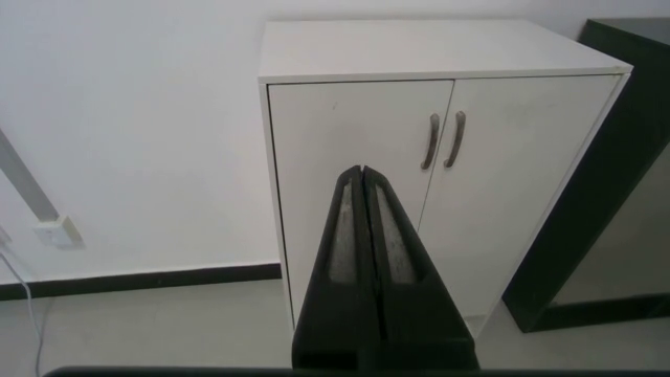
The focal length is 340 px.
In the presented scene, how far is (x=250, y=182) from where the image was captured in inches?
28.96

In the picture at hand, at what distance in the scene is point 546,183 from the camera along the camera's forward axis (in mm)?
514

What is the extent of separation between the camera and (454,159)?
45.6 cm

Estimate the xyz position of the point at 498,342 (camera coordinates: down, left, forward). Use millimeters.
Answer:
(374, -413, 842)

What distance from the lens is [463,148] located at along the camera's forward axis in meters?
0.452

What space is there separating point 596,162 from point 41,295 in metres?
1.278

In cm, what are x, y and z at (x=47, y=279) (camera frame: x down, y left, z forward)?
(21.8, 71.0, 85.5)

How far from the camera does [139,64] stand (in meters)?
0.565

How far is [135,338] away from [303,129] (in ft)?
2.442

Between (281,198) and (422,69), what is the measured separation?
234 mm

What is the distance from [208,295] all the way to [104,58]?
1.969ft

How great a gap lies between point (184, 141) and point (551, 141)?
2.012 ft

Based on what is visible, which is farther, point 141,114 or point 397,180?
point 141,114

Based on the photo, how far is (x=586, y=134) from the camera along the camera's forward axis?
46.4 centimetres

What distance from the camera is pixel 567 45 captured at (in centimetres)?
46.7

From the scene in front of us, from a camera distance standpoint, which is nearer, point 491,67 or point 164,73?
point 491,67

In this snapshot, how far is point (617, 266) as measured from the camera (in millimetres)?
698

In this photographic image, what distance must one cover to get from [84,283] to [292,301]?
0.612 metres

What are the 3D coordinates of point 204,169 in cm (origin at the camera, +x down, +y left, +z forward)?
(-4.7, 26.0, 70.1)

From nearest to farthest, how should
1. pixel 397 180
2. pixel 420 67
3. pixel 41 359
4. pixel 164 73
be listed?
1. pixel 420 67
2. pixel 397 180
3. pixel 164 73
4. pixel 41 359

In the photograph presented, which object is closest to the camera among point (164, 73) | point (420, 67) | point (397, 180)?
point (420, 67)

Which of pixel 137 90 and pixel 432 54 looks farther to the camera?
pixel 137 90

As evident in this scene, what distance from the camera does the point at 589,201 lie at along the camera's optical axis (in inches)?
23.85
